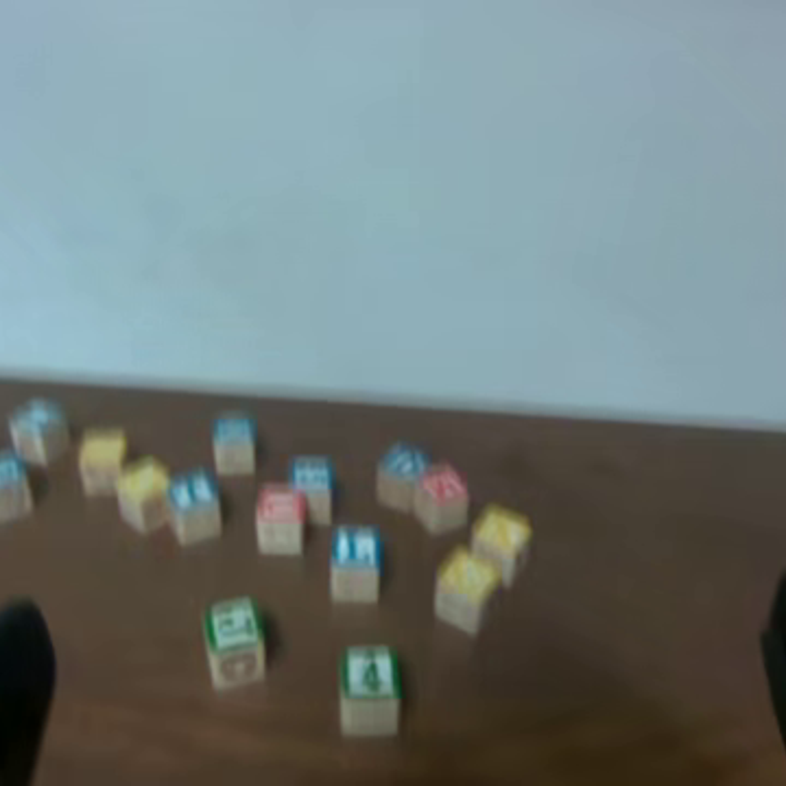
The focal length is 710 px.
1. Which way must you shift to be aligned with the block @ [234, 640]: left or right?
left
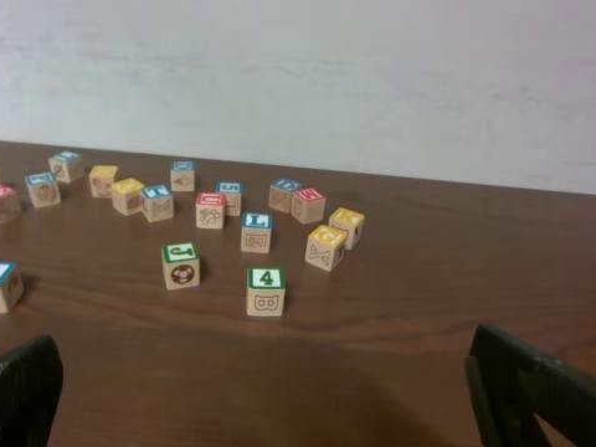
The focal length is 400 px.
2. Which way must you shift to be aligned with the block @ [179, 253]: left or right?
left
